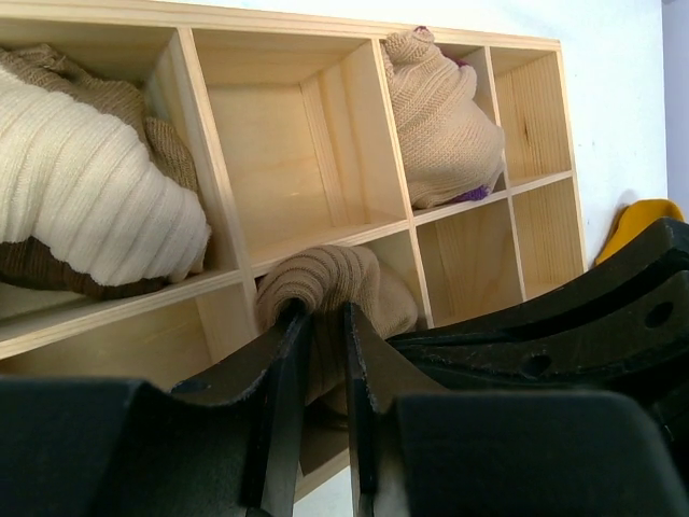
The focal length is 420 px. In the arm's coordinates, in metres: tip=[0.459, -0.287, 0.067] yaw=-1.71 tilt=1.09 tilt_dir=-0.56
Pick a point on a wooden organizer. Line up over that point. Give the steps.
Wooden organizer: pixel (276, 99)
Where the gripper would land: (326, 311)
Gap right in the image: about 0.001 m
Gap up in the image: about 0.093 m
Image right, in the arm's axes = (cos(yaw), sin(yaw)) = (cos(-1.71), sin(-1.71)) = (-0.139, -0.990)
Image up, in the arm's axes = (-sin(yaw), cos(yaw)) = (0.990, -0.139)
Move = gap right * image right + gap up * image up = 0.001 * (-0.139, -0.990) + 0.093 * (0.990, -0.139) = (0.092, -0.014) m
Goal = tip + move = (0.459, -0.287) + (0.092, -0.014) = (0.551, -0.301) m
Length of the move = sqrt(0.092^2 + (-0.014)^2) = 0.093 m
Lined up to begin with (within 0.02 m)? 0.093 >= 0.02, so no
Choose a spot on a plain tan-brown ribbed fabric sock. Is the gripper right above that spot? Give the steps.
Plain tan-brown ribbed fabric sock: pixel (450, 144)
Where the gripper would land: (326, 311)
Gap right in the image: about 0.054 m
Gap up in the image: about 0.069 m
Image right, in the arm's axes = (cos(yaw), sin(yaw)) = (cos(-1.71), sin(-1.71)) = (-0.139, -0.990)
Image up, in the arm's axes = (-sin(yaw), cos(yaw)) = (0.990, -0.139)
Move = gap right * image right + gap up * image up = 0.054 * (-0.139, -0.990) + 0.069 * (0.990, -0.139) = (0.061, -0.063) m
Goal = tip + move = (0.459, -0.287) + (0.061, -0.063) = (0.520, -0.350) m
Length of the move = sqrt(0.061^2 + (-0.063)^2) = 0.088 m
Lined up (within 0.02 m)? 0.088 >= 0.02, so no
